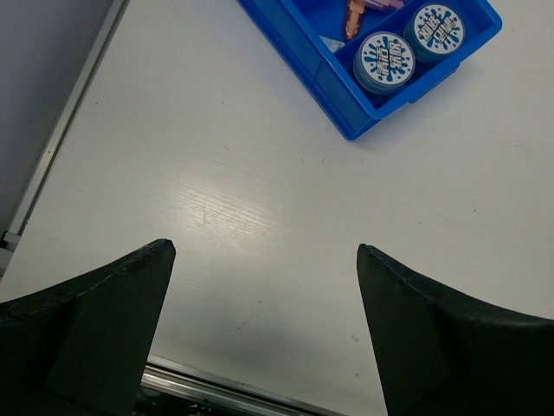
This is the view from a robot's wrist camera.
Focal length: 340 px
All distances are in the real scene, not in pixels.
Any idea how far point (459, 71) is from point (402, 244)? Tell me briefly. ~25.0 cm
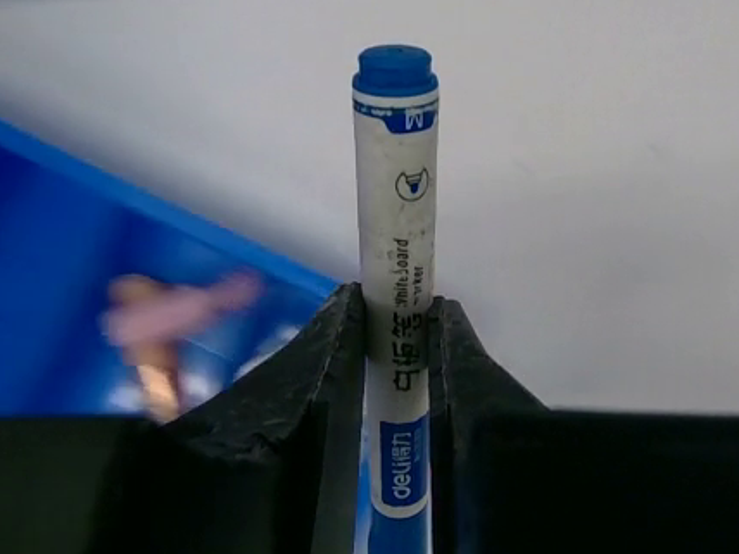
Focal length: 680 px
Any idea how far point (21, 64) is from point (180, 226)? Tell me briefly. ~19.5 cm
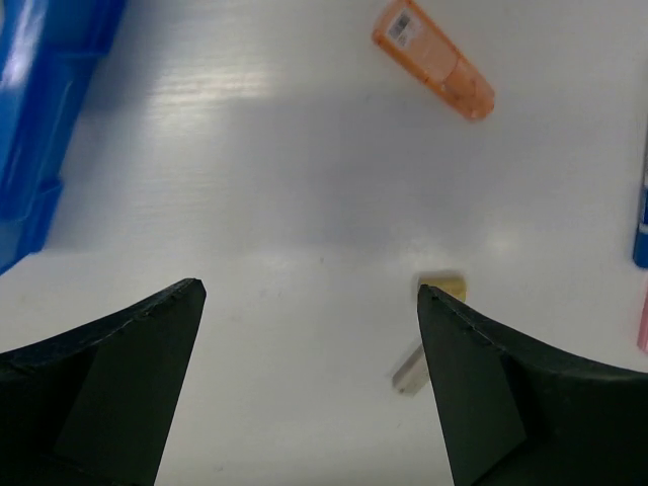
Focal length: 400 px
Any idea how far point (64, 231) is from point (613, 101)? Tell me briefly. ~35.9 cm
